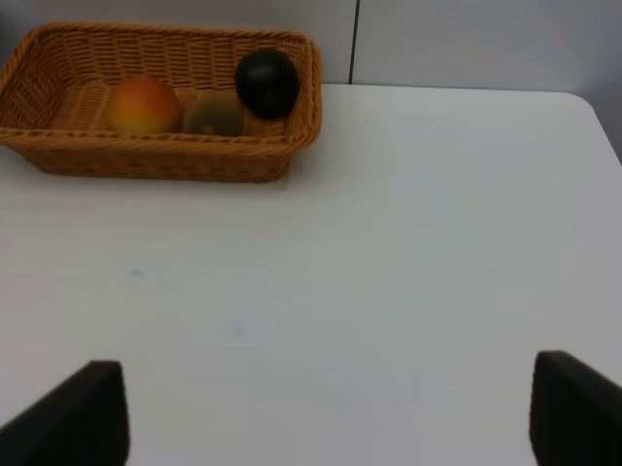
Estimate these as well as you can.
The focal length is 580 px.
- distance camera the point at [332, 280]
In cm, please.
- 44.0 cm
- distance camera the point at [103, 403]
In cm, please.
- 11.4 cm
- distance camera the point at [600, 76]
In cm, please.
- 59.7 cm
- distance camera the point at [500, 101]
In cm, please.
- 60.2 cm
